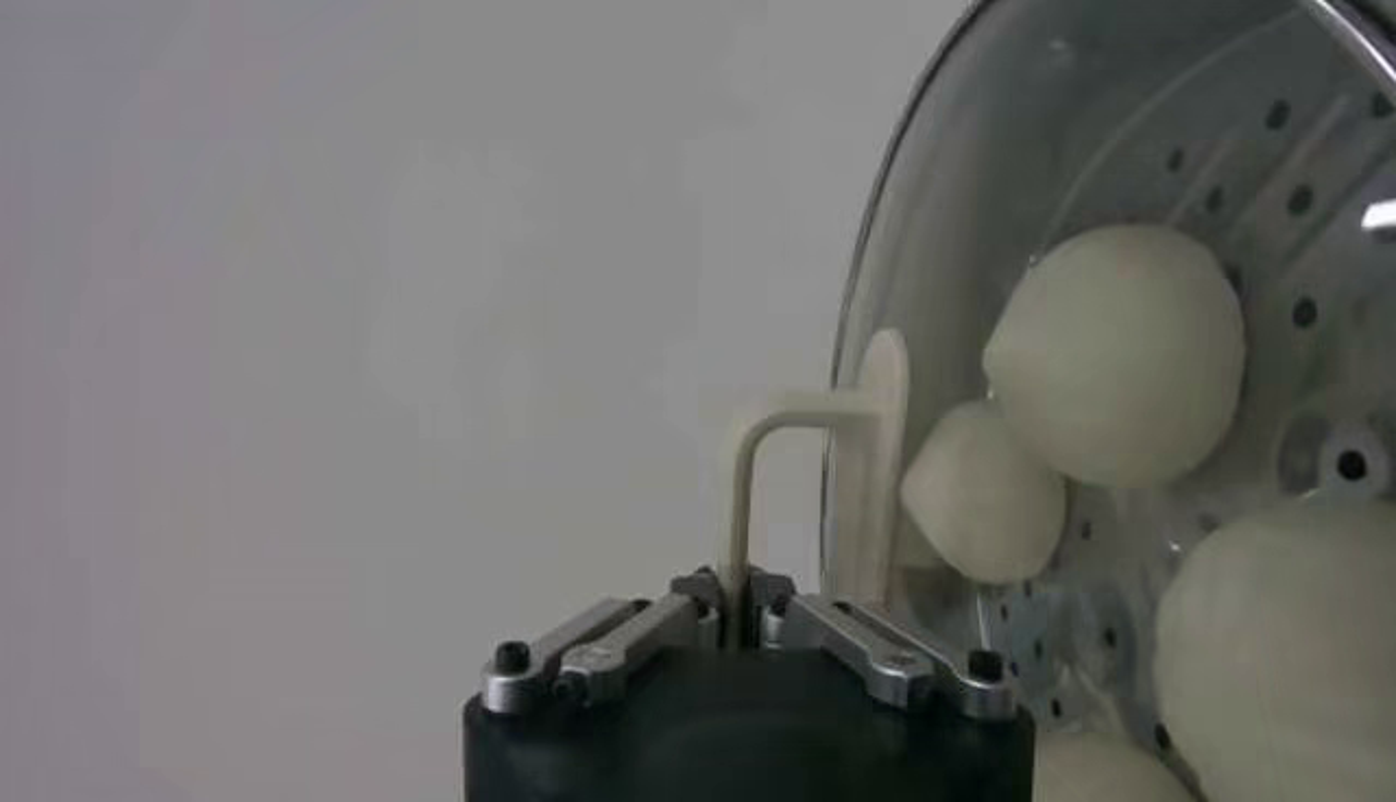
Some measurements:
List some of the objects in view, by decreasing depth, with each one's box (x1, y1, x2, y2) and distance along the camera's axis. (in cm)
white ball: [901, 401, 1067, 584]; 25.8 cm
white ball: [984, 224, 1245, 488]; 19.7 cm
white ball: [1154, 503, 1396, 802]; 13.6 cm

